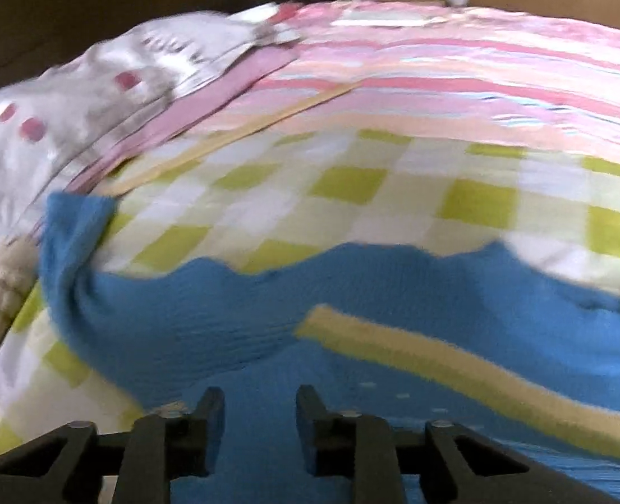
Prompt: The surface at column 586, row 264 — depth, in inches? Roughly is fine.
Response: 9

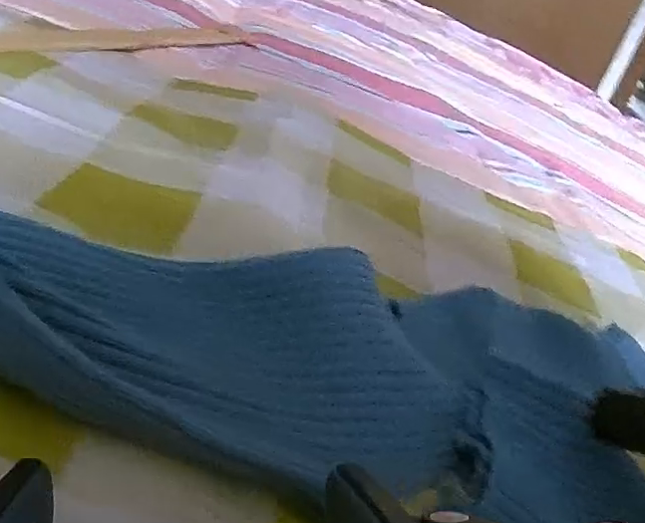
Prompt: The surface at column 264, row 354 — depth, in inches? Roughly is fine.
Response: 9

